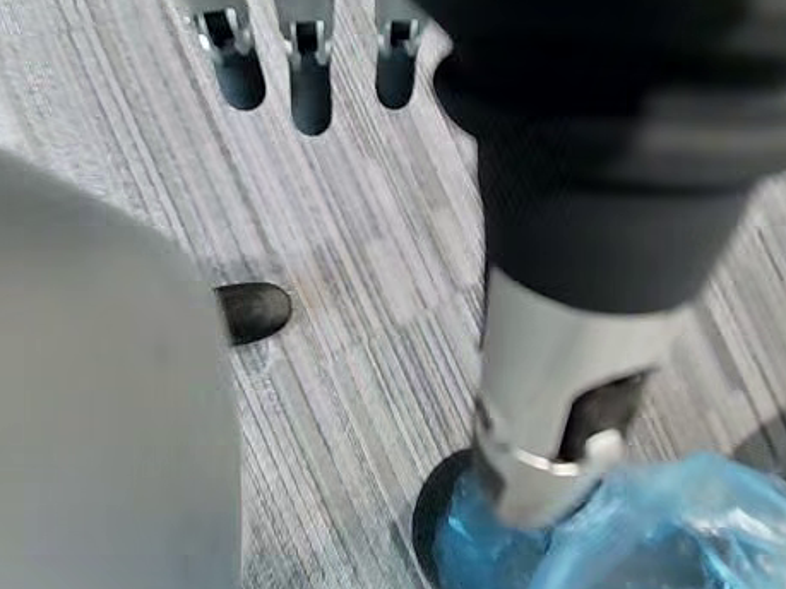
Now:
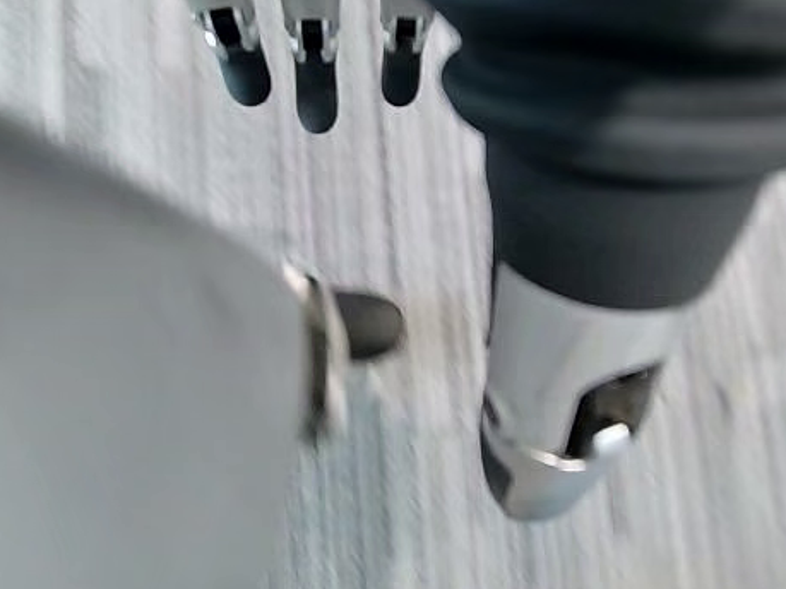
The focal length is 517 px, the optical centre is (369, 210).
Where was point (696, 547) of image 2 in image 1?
hidden
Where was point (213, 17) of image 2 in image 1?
on the gripper
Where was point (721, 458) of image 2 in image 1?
hidden
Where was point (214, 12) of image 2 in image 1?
on the gripper
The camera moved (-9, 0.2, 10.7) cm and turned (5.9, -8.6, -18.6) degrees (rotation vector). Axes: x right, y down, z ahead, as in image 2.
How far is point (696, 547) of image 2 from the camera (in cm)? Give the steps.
Same point in image 1: hidden, so can't triangulate
Estimated depth: about 52.1 cm
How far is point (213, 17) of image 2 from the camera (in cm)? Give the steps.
Same point in image 1: it moves with the camera, so can't triangulate
Estimated depth: about 13.7 cm
